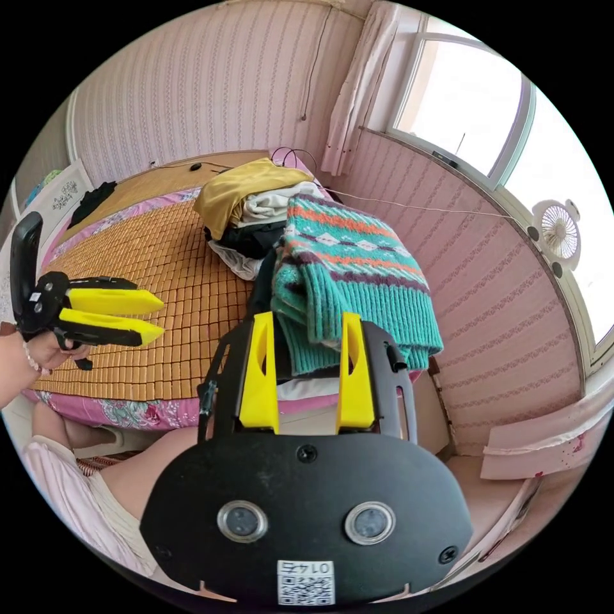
closer to camera (pixel (x=290, y=183) vs pixel (x=186, y=233)): pixel (x=290, y=183)
pixel (x=194, y=217) depth from viewpoint: 65.1 centimetres
pixel (x=169, y=205) depth: 68.6 centimetres
range to pixel (x=243, y=273): 49.4 centimetres
